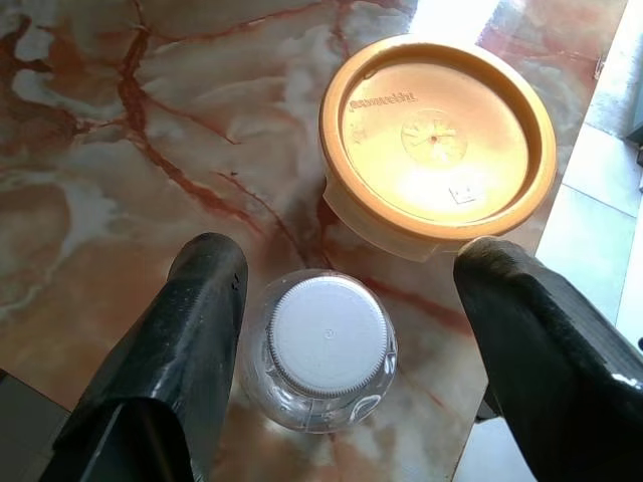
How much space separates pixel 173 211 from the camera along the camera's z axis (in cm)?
24.1

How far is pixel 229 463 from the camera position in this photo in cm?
20.2

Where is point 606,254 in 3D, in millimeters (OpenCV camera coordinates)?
(728, 44, 1068)

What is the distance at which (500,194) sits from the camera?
20.6 centimetres

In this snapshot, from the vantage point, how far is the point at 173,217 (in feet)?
0.79

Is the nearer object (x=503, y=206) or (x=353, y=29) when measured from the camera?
(x=503, y=206)

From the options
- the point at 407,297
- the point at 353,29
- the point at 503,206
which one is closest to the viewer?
the point at 503,206

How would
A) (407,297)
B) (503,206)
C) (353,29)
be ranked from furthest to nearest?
(353,29) → (407,297) → (503,206)

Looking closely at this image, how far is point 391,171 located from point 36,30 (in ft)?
0.86

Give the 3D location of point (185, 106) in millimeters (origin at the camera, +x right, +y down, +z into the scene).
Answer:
(-93, -85, 265)

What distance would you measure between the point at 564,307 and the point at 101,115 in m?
0.28

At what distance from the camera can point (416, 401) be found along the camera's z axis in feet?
0.71

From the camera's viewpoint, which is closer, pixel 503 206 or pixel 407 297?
pixel 503 206

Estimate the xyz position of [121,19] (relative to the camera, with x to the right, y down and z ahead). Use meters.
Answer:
(-0.145, -0.153, 0.284)

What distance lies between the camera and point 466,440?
0.21 metres

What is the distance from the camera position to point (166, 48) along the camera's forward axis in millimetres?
278

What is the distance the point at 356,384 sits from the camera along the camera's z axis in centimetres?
9.2

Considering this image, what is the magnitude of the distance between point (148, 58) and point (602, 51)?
334mm

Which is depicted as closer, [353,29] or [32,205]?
[32,205]

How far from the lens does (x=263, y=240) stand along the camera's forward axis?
0.24 metres

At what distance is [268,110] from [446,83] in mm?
113

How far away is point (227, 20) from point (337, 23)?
79mm

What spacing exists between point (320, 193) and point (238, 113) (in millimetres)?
77
